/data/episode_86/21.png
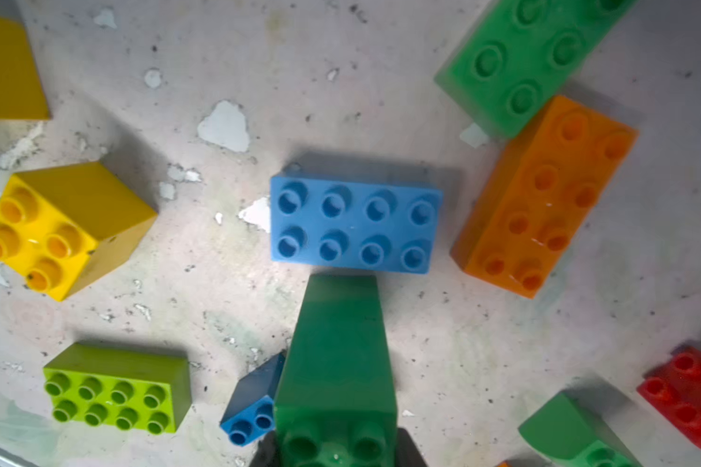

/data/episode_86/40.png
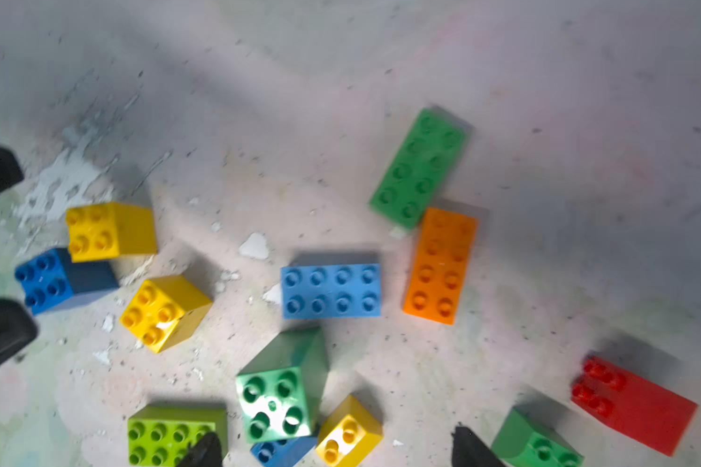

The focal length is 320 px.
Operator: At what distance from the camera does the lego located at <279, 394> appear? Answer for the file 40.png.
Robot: The distance between the lens and the lego located at <279, 394> is 5.7 in.
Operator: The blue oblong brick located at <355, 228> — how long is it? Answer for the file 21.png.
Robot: The longest visible dimension of the blue oblong brick located at <355, 228> is 2.5 in.
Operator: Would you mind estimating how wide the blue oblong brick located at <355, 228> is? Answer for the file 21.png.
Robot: A grasp on the blue oblong brick located at <355, 228> requires a jaw opening of about 1.2 in.
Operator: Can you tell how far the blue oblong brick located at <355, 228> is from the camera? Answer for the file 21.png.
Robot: Relative to the camera, the blue oblong brick located at <355, 228> sits at a depth of 4.8 in.
